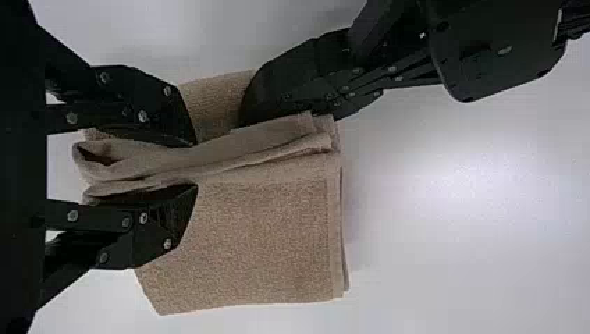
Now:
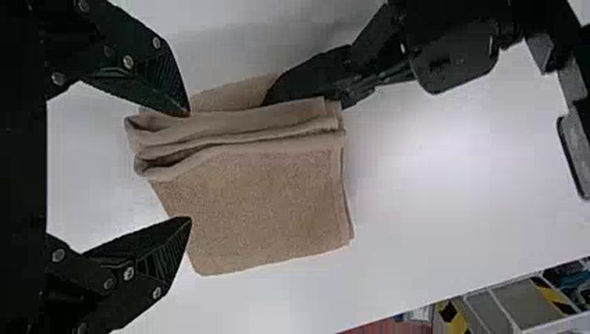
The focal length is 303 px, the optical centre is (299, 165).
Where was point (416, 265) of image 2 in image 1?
[430, 318]
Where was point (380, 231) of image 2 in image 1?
[386, 274]
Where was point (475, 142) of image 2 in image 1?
[512, 174]
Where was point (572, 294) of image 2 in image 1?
out of view
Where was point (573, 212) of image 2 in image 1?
out of view
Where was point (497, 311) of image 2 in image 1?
out of view
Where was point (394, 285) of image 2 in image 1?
out of view
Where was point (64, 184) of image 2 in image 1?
hidden
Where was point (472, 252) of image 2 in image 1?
[501, 309]
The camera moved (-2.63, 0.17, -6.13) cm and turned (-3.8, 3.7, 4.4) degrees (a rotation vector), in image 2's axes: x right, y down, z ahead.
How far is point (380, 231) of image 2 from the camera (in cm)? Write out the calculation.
Match in image 1: (386, 274)
Lens distortion: small
With the camera's turn undone = (386, 274) rotated by (3.8, -3.7, -4.4) degrees = (371, 244)
Parallax in y = 244 - 231 = 13 px
Pixels from centre = 244 - 165 = 79 px
Depth = (focal length * move down - pixels from centre * move ahead) / parallax = (303 * 0.17 - 79 * (-6.13)) / 13 = (51.51 - (-484.27)) / 13 = 535.78 / 13 = 41.2 cm
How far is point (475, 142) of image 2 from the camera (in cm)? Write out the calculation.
Match in image 1: (512, 174)
Lens distortion: small
With the camera's turn undone = (512, 174) rotated by (3.8, -3.7, -4.4) degrees = (484, 139)
Parallax in x = 484 - 475 = 9 px, too small to triangulate
Depth ≈ 35.0 cm
